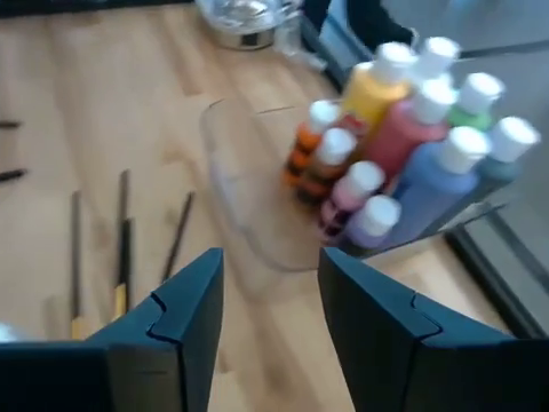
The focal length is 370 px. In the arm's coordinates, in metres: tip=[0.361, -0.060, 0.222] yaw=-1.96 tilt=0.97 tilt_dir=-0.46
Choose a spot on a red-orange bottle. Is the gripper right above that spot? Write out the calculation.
Red-orange bottle: at (323, 109)
Going straight down, the gripper lands at: (227, 388)
Gap right in the image ≈ 0.076 m
Gap up in the image ≈ 0.220 m
Image right, in the arm's axes = (cos(yaw), sin(yaw)) = (cos(-1.96), sin(-1.96)) = (-0.379, -0.925)
Image up, in the arm's axes = (-sin(yaw), cos(yaw)) = (0.925, -0.379)
Move = gap right × image right + gap up × image up = 0.076 × (-0.379, -0.925) + 0.220 × (0.925, -0.379) = (0.175, -0.154) m
New position = tip + move = (0.361, -0.060) + (0.175, -0.154) = (0.536, -0.214) m
Length of the move = √(0.175² + (-0.154)²) = 0.233 m
Lined up (within 0.02 m)? 0.233 ≥ 0.02, so no
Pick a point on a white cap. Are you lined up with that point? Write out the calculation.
White cap: at (514, 135)
Going straight down, the gripper lands at: (227, 388)
Gap right in the image ≈ 0.196 m
Gap up in the image ≈ 0.147 m
Image right, in the arm's axes = (cos(yaw), sin(yaw)) = (cos(-1.96), sin(-1.96)) = (-0.379, -0.925)
Image up, in the arm's axes = (-sin(yaw), cos(yaw)) = (0.925, -0.379)
Move = gap right × image right + gap up × image up = 0.196 × (-0.379, -0.925) + 0.147 × (0.925, -0.379) = (0.062, -0.237) m
New position = tip + move = (0.361, -0.060) + (0.062, -0.237) = (0.423, -0.297) m
Length of the move = √(0.062² + (-0.237)²) = 0.245 m
Lined up (within 0.02 m)? 0.245 ≥ 0.02, so no
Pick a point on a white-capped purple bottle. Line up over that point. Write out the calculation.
White-capped purple bottle: at (437, 181)
Going straight down, the gripper lands at: (227, 388)
Gap right in the image ≈ 0.140 m
Gap up in the image ≈ 0.118 m
Image right, in the arm's axes = (cos(yaw), sin(yaw)) = (cos(-1.96), sin(-1.96)) = (-0.379, -0.925)
Image up, in the arm's axes = (-sin(yaw), cos(yaw)) = (0.925, -0.379)
Move = gap right × image right + gap up × image up = 0.140 × (-0.379, -0.925) + 0.118 × (0.925, -0.379) = (0.056, -0.174) m
New position = tip + move = (0.361, -0.060) + (0.056, -0.174) = (0.417, -0.234) m
Length of the move = √(0.056² + (-0.174)²) = 0.183 m
Lined up to begin with (within 0.02 m)? 0.183 ≥ 0.02, so no
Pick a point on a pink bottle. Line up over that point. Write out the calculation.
Pink bottle: at (412, 126)
Going straight down, the gripper lands at: (227, 388)
Gap right in the image ≈ 0.133 m
Gap up in the image ≈ 0.170 m
Image right, in the arm's axes = (cos(yaw), sin(yaw)) = (cos(-1.96), sin(-1.96)) = (-0.379, -0.925)
Image up, in the arm's axes = (-sin(yaw), cos(yaw)) = (0.925, -0.379)
Move = gap right × image right + gap up × image up = 0.133 × (-0.379, -0.925) + 0.170 × (0.925, -0.379) = (0.107, -0.187) m
New position = tip + move = (0.361, -0.060) + (0.107, -0.187) = (0.468, -0.247) m
Length of the move = √(0.107² + (-0.187)²) = 0.215 m
Lined up to begin with (within 0.02 m)? 0.215 ≥ 0.02, so no
